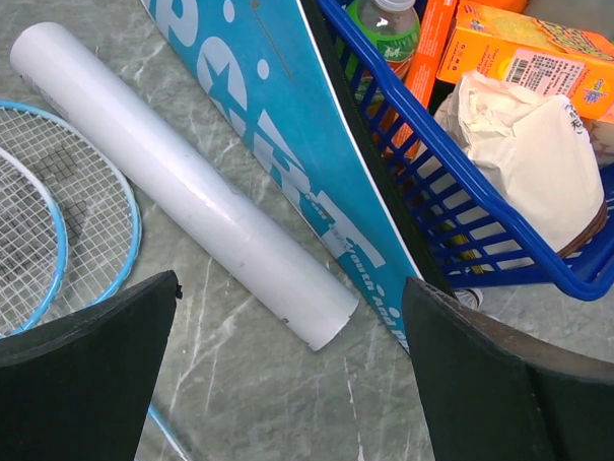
farther object (the surface at (604, 322) | the surface at (247, 337)) - the surface at (604, 322)
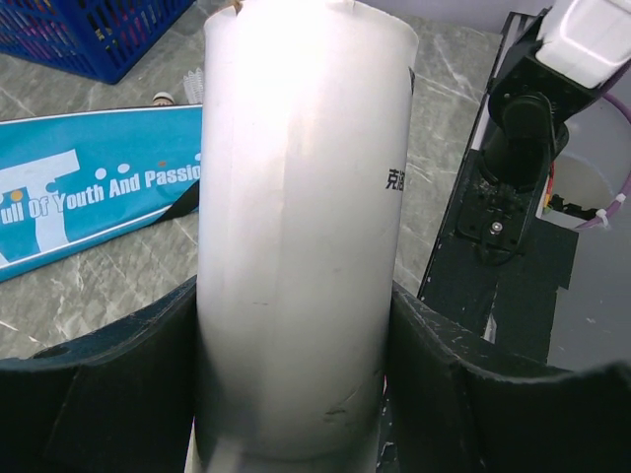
farther object (the surface at (270, 388) | the surface at (154, 275)) - the surface at (154, 275)
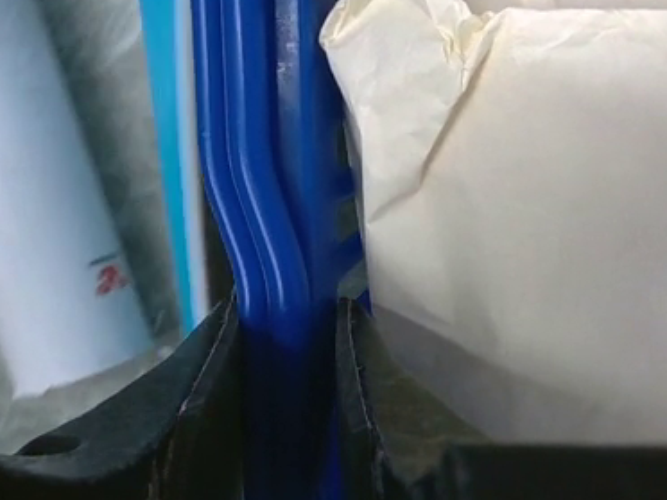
farther object (the surface at (454, 169) | the surface at (17, 414)) - the surface at (17, 414)
